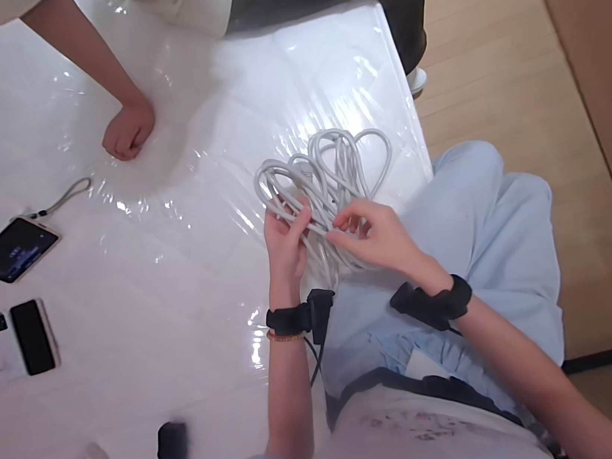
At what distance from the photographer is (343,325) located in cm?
45.1

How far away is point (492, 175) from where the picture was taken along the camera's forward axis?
454mm

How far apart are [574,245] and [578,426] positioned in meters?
1.090

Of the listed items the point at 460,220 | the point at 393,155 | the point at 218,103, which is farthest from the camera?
the point at 218,103

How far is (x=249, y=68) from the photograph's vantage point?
528mm

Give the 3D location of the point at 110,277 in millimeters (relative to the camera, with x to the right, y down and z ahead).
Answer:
(-423, 105, 589)

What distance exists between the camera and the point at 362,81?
0.503 metres

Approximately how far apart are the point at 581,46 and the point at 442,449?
1202 millimetres

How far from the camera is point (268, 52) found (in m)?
0.521

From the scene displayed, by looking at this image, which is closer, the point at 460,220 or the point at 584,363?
the point at 460,220

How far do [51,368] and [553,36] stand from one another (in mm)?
1707

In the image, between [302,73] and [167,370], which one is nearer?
[302,73]

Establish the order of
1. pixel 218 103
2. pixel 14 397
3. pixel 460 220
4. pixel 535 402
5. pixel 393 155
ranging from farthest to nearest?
pixel 14 397 > pixel 218 103 > pixel 393 155 > pixel 460 220 > pixel 535 402

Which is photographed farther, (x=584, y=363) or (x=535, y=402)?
(x=584, y=363)

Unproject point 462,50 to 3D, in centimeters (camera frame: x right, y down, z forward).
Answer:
(60.6, -69.4, 105.4)

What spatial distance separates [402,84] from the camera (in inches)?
19.70

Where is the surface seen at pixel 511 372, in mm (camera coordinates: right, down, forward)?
(233, 161, 307)

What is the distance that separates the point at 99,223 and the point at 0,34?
41.4cm

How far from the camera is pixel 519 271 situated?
45.0 centimetres

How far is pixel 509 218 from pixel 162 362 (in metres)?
0.748

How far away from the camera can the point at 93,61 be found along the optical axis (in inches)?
17.82

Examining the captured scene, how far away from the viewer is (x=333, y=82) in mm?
506

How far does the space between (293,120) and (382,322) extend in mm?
388
